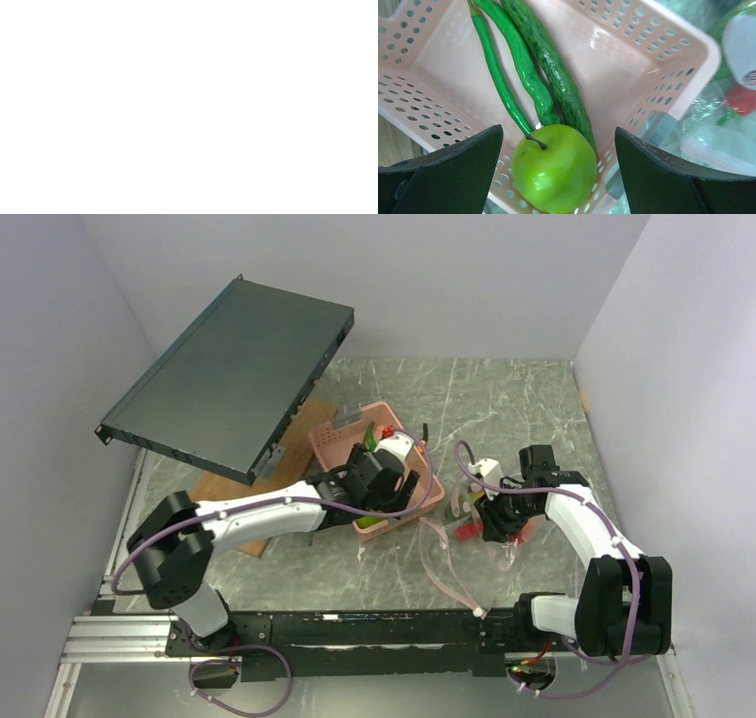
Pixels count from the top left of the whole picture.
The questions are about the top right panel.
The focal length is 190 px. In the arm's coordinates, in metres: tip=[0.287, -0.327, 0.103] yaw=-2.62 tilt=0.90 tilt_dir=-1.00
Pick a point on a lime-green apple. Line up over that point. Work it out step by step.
Lime-green apple: at (556, 174)
Going straight down, the gripper lands at: (562, 127)
Error right in the picture ≈ -0.002 m
Error up in the picture ≈ -0.035 m
Picture right, in the arm's axes = (cos(yaw), sin(yaw)) = (cos(-2.62), sin(-2.62)) = (-0.867, -0.498)
Picture up, in the arm's axes = (-sin(yaw), cos(yaw)) = (0.498, -0.867)
Move = error right * picture right + error up * picture up = -0.002 * (-0.867, -0.498) + (-0.035) * (0.498, -0.867) = (-0.016, 0.031) m
Goal = tip + move = (0.287, -0.327) + (-0.016, 0.031) = (0.271, -0.296) m
Distance to move = sqrt((-0.016)^2 + 0.031^2) = 0.035 m
Lined up already (within 0.02 m)? 0.035 >= 0.02, so no
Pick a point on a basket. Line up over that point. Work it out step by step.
Basket: at (610, 53)
Going straight down, the gripper lands at: (562, 127)
Error right in the picture ≈ 0.053 m
Error up in the picture ≈ 0.085 m
Picture right, in the arm's axes = (cos(yaw), sin(yaw)) = (cos(-2.62), sin(-2.62)) = (-0.867, -0.498)
Picture up, in the arm's axes = (-sin(yaw), cos(yaw)) = (0.498, -0.867)
Move = error right * picture right + error up * picture up = 0.053 * (-0.867, -0.498) + 0.085 * (0.498, -0.867) = (-0.004, -0.100) m
Goal = tip + move = (0.287, -0.327) + (-0.004, -0.100) = (0.283, -0.427) m
Distance to move = sqrt((-0.004)^2 + (-0.100)^2) = 0.100 m
Lined up already (within 0.02 m)? 0.100 >= 0.02, so no
